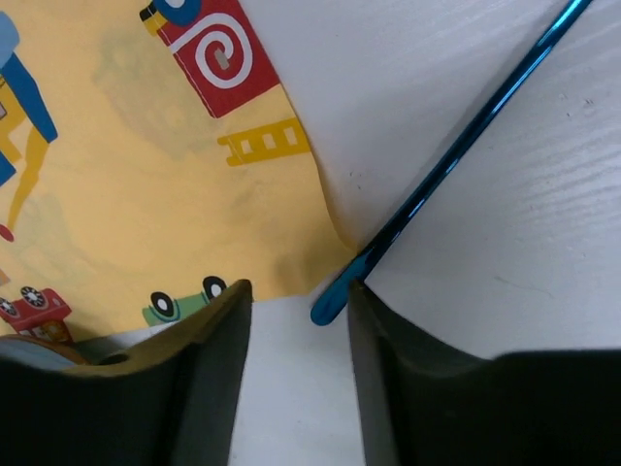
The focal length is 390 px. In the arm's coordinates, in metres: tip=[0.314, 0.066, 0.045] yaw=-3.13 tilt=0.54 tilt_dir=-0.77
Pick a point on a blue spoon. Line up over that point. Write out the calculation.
Blue spoon: pixel (333, 300)
Going straight down, the gripper lands at: (318, 259)
Error right in the image: about 0.007 m
Error up in the image: about -0.020 m
Image right, in the arm's axes = (cos(yaw), sin(yaw)) = (cos(-3.13), sin(-3.13)) = (-1.000, -0.012)
Image up, in the arm's axes = (-sin(yaw), cos(yaw)) = (0.012, -1.000)
Move = error right * image right + error up * image up = 0.007 * (-1.000, -0.012) + (-0.020) * (0.012, -1.000) = (-0.007, 0.020) m
Goal = tip + move = (0.314, 0.066) + (-0.007, 0.020) = (0.307, 0.086) m
Distance to move = sqrt((-0.007)^2 + 0.020^2) = 0.021 m
Lined up already (within 0.02 m)? 0.021 >= 0.02, so no
